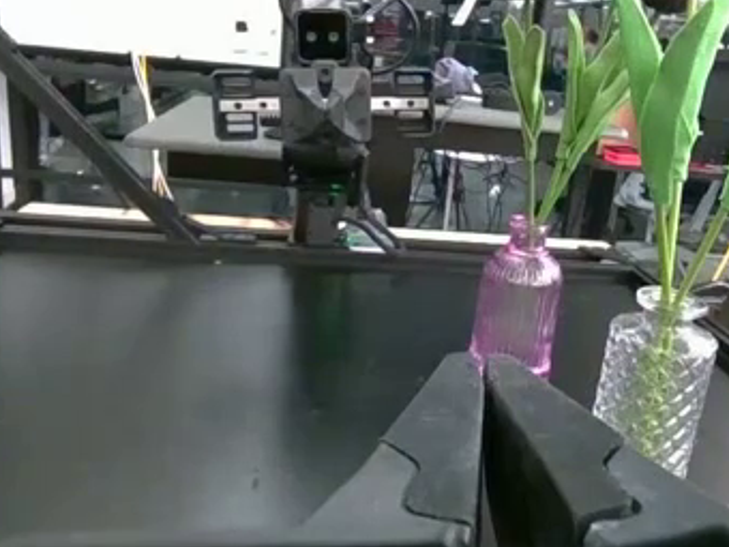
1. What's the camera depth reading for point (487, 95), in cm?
In camera coordinates, point (487, 95) has a depth of 117.0 centimeters.
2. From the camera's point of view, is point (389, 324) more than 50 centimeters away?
yes
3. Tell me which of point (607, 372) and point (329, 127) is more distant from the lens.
Of point (607, 372) and point (329, 127), the one farther from the camera is point (329, 127).
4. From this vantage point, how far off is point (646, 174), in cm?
The picture puts point (646, 174) at a depth of 30.9 centimeters.
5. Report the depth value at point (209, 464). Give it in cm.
In this image, the depth of point (209, 464) is roughly 40.6 centimeters.
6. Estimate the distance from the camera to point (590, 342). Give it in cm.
The camera is separated from point (590, 342) by 61.7 centimeters.
